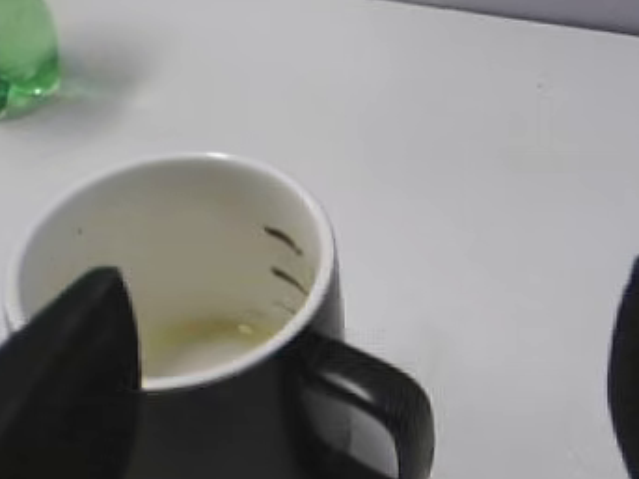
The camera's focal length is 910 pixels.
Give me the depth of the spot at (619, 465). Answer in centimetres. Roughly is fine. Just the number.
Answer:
29
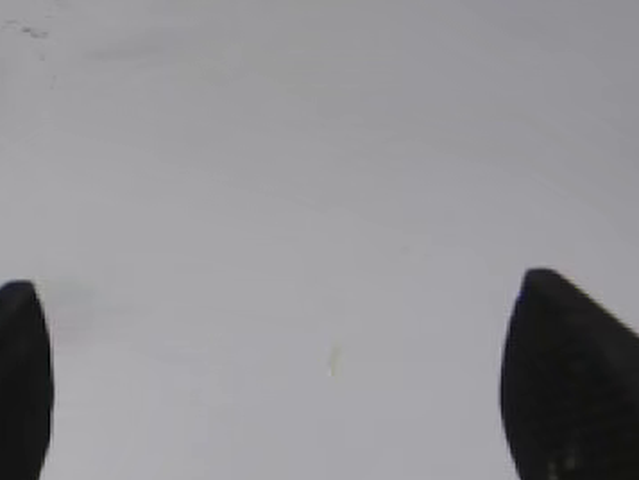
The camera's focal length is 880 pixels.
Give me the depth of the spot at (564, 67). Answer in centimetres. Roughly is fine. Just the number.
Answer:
43
